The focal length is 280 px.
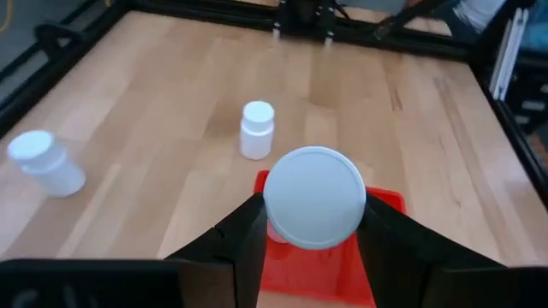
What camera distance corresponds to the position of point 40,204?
287 millimetres

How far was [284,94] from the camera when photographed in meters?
0.435

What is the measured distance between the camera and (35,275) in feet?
0.116

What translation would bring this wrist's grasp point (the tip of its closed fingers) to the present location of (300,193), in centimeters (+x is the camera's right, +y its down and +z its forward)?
(-0.2, -0.7, -1.9)

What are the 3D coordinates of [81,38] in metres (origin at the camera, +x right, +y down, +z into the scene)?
(-0.311, -0.188, 0.438)

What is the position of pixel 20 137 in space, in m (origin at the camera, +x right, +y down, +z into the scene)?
(-0.235, -0.018, 0.253)

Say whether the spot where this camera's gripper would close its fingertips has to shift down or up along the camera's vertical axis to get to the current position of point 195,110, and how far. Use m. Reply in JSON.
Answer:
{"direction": "up", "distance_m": 0.084}

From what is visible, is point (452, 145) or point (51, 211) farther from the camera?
point (452, 145)

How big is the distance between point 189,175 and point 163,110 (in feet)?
0.390

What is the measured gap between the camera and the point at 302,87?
1.478ft

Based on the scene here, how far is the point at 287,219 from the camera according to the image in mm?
91

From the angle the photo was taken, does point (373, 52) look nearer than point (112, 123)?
No

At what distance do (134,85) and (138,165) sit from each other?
0.150 metres

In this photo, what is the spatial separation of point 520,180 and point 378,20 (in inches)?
16.49

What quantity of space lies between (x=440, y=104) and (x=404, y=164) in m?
0.169

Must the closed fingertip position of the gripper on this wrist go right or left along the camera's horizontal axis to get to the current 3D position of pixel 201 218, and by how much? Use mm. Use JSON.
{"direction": "left", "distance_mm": 91}

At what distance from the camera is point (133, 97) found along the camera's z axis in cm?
39.6

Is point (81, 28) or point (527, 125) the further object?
point (527, 125)

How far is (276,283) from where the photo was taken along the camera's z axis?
0.863 feet

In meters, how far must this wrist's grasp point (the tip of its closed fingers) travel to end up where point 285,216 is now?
0.020

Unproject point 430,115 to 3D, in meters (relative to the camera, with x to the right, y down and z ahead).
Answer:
(0.248, -0.066, 0.445)

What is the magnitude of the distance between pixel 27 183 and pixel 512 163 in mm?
624

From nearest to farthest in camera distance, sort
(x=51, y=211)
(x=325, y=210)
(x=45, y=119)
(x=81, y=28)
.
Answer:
(x=325, y=210) < (x=51, y=211) < (x=45, y=119) < (x=81, y=28)

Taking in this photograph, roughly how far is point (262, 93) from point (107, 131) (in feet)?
0.722

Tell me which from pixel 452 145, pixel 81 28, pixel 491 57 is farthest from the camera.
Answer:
pixel 491 57

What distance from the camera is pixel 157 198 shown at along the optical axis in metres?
0.307

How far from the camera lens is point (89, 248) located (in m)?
0.265
